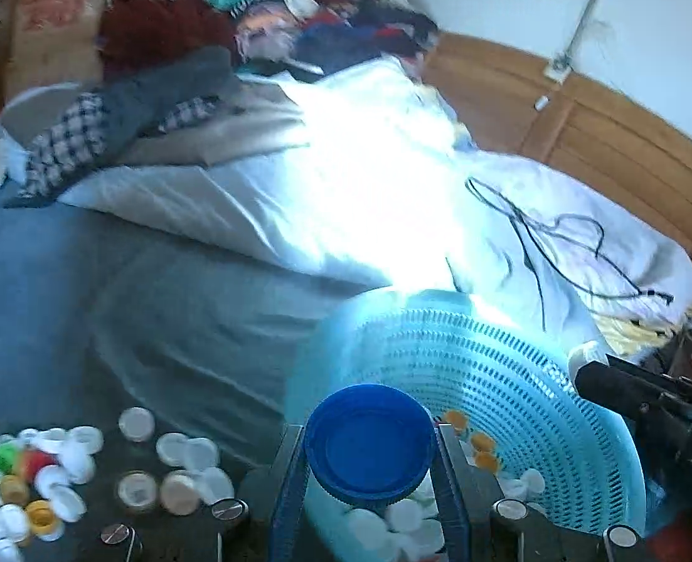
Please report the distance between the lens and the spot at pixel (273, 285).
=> I'd say 54.6 centimetres.
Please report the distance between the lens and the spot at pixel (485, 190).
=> I'd say 72.4 centimetres.
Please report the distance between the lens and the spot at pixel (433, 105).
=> I'd say 119.6 centimetres.
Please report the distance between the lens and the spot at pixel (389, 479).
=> I'd say 10.0 centimetres.
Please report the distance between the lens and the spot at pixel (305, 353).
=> I'd say 29.7 centimetres.
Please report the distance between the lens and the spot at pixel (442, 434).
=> I'd say 10.2 centimetres.
